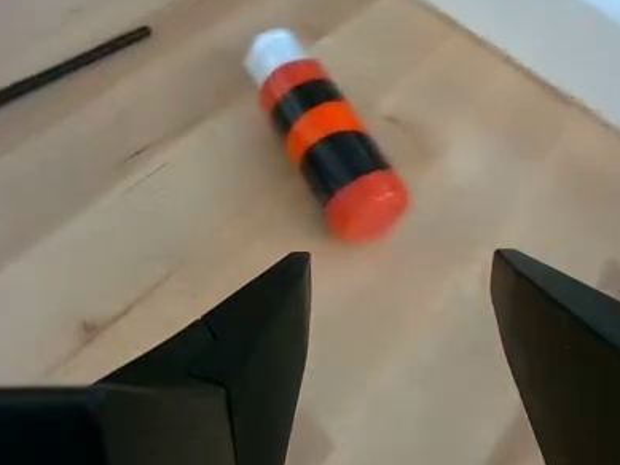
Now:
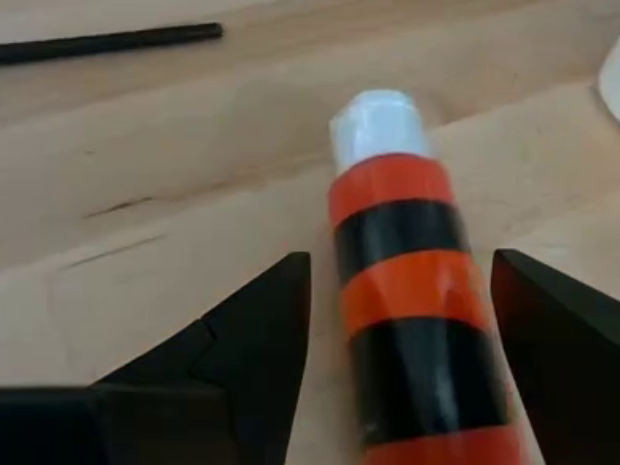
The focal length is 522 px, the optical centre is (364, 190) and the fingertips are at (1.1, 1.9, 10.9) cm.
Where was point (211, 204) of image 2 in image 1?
[188, 137]
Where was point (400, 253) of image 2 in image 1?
[305, 111]
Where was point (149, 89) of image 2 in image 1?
[120, 82]
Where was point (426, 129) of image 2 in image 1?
[304, 45]
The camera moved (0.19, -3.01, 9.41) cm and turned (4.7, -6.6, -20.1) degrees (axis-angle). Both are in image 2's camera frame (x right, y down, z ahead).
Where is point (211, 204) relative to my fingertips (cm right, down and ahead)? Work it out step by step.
Match in image 1: (188, 137)
Lens distortion: small
With the camera's turn undone = (188, 137) rotated by (-4.7, 6.6, 20.1) degrees = (273, 135)
Shift in y = 135 − 204 = -69 px
Pixels from centre = 135 − 190 = -55 px
Depth = (focal length × move down − pixels from centre × move ahead) ÷ shift = (522 × (-3.01) − (-55) × 9.41) ÷ (-69) = (-1571.22 − (-517.55)) ÷ (-69) = -1053.67 ÷ (-69) = 15.3 cm
Right of the camera = (x − centre x) × depth ÷ focal length = (211 − 364) × 15.3 ÷ 522 = -4.5 cm
Down from the camera = (y − centre y) × depth ÷ focal length = (204 − 190) × 15.3 ÷ 522 = 0.4 cm
Offset = (right, down, depth) − fingertips = (-4.5, 0.4, 15.3) − (1.1, 1.9, 10.9) = (-5.6, -1.5, 4.4) cm
If I closed now, would that point be between the fingertips? no
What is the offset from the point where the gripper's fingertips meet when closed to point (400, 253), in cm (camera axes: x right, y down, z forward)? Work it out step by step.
Match in image 1: (305, 111)
Lens distortion: small
With the camera's turn undone = (305, 111) rotated by (-4.7, 6.6, 20.1) degrees = (387, 149)
Shift in y = 149 − 253 = -104 px
Pixels from centre = 149 − 190 = -41 px
Depth = (focal length × move down − pixels from centre × move ahead) ÷ shift = (522 × (-3.01) − (-41) × 9.41) ÷ (-104) = (-1571.22 − (-385.81)) ÷ (-104) = -1185.41 ÷ (-104) = 11.4 cm
Right of the camera = (x − centre x) × depth ÷ focal length = (400 − 364) × 11.4 ÷ 522 = 0.8 cm
Down from the camera = (y − centre y) × depth ÷ focal length = (253 − 190) × 11.4 ÷ 522 = 1.4 cm
Offset = (right, down, depth) − fingertips = (0.8, 1.4, 11.4) − (1.1, 1.9, 10.9) = (-0.3, -0.5, 0.5) cm
If I closed now, would that point be between the fingertips? maybe
